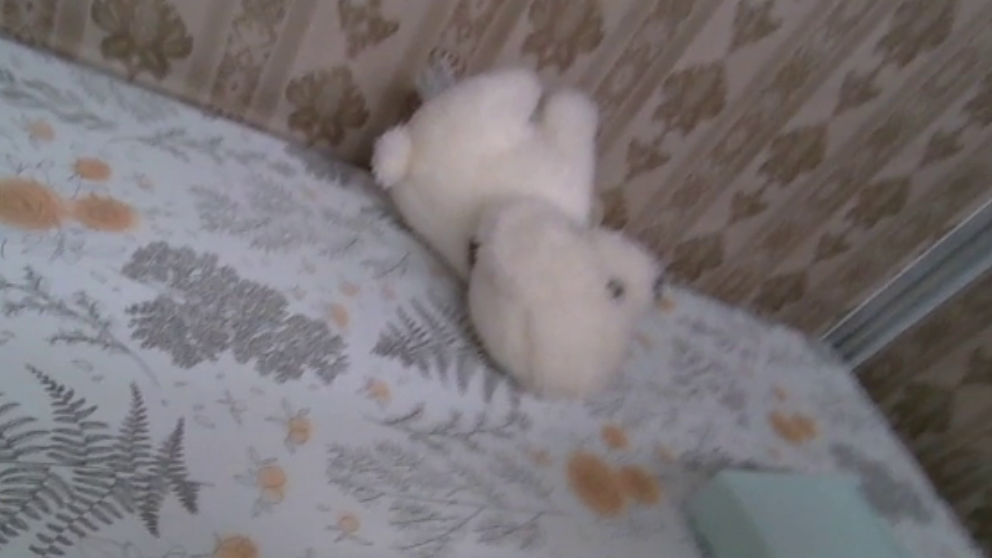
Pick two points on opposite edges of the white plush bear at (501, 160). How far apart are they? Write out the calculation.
Actual size ≈ 16.3 cm
Endpoints: (397, 207), (597, 118)
Size in the image = sqrt((597 - 397)^2 + (207 - 118)^2) = 219 px
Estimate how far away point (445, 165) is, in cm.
46.4
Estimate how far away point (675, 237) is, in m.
0.720
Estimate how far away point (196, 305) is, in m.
0.377
